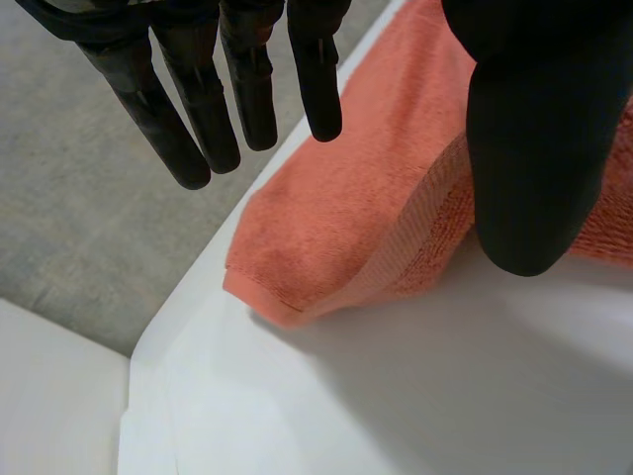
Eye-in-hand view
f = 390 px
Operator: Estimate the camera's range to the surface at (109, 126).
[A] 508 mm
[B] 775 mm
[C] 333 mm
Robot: [A] 508 mm
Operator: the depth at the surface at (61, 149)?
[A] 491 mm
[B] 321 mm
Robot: [A] 491 mm
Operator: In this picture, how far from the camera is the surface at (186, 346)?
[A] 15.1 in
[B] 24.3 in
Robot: [A] 15.1 in
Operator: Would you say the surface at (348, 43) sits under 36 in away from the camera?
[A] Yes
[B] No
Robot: [A] Yes
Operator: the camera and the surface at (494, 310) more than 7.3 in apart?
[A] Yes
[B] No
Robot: [B] No
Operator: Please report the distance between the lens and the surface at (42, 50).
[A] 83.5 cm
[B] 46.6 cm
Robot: [B] 46.6 cm
